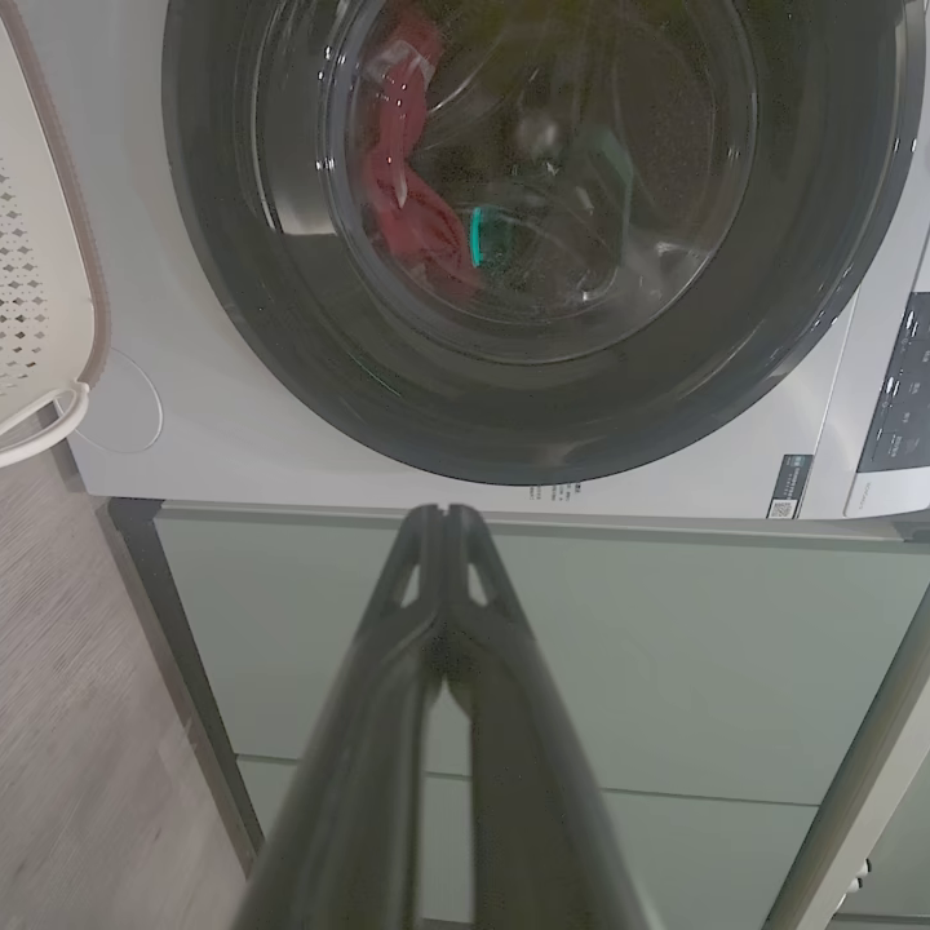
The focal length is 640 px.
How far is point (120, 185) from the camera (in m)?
0.505
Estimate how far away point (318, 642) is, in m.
0.770
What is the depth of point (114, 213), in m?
0.518
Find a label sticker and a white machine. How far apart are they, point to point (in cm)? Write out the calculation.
Label sticker: pixel (798, 463), depth ≈ 56.2 cm
White machine: pixel (200, 434), depth ≈ 61.7 cm
Gap in the image plane ≈ 55.6 cm
Depth gap = 61.7 − 56.2 = 5.5 cm
Total distance = √(gap in the image plane² + depth gap²) = √(55.6² + 5.5²) = 55.9 cm
